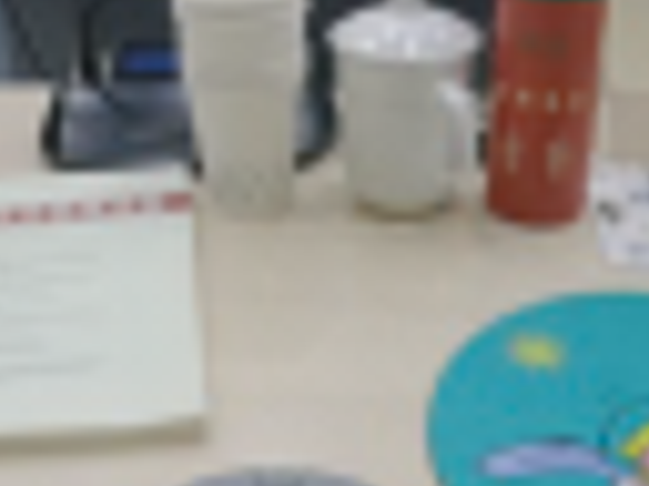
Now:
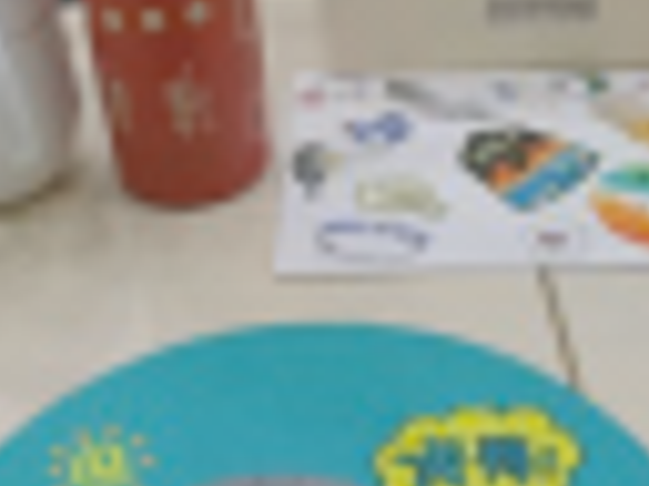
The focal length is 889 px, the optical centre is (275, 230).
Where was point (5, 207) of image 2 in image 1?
[413, 214]
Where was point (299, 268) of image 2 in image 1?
[622, 264]
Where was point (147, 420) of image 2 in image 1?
[556, 331]
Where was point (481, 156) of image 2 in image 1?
out of view
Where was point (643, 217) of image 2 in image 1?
out of view
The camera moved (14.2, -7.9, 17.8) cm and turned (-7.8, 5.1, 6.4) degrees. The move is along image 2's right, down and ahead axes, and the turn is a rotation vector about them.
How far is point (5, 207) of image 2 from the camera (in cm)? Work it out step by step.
Same point in image 1: (413, 214)
Lens distortion: too large to triangulate
Estimated depth ≈ 36.3 cm
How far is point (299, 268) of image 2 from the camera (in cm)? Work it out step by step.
Same point in image 1: (622, 264)
Lens distortion: too large to triangulate
Estimated depth ≈ 31.4 cm
